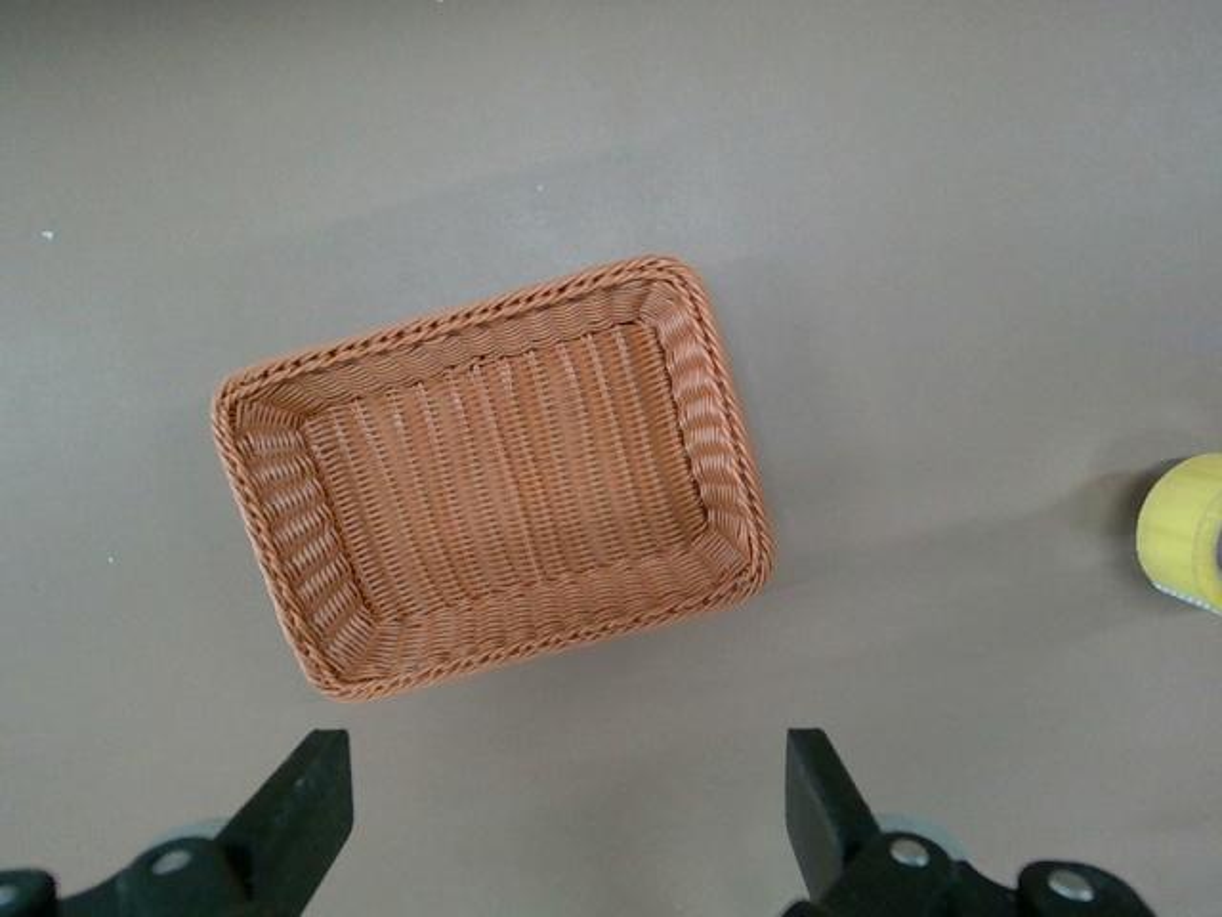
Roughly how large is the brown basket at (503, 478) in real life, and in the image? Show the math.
Real size ≈ 33.9 cm
Edge pixels: (255, 551), (737, 415)
Size in pixels = sqrt((737 - 255)^2 + (551 - 415)^2) = 501 px
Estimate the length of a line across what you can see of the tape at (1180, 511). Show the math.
Real size ≈ 9.6 cm
Edge pixels: (1179, 465), (1179, 597)
Size in pixels = 597 - 465 = 132 px
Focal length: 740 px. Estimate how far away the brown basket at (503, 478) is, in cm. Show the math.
Distance from the camera = focal length * real size / size in pixels = 740 * 33.9 / 501 = 50.1 cm
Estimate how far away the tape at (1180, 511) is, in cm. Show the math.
Distance from the camera = focal length * real size / size in pixels = 740 * 9.6 / 132 = 53.8 cm
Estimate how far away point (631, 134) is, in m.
0.52
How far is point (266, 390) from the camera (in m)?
0.49
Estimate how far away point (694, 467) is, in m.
0.55
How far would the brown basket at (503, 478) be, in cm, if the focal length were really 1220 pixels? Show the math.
Distance from the camera = focal length * real size / size in pixels = 1220 * 33.9 / 501 = 82.6 cm
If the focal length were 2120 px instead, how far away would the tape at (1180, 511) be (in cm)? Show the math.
Distance from the camera = focal length * real size / size in pixels = 2120 * 9.6 / 132 = 154.2 cm
